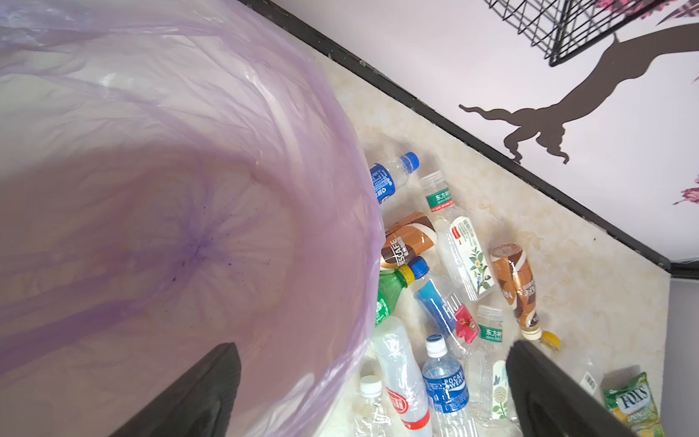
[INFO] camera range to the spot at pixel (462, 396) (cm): 42.6
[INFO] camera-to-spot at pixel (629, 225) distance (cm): 64.6
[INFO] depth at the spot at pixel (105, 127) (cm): 24.8
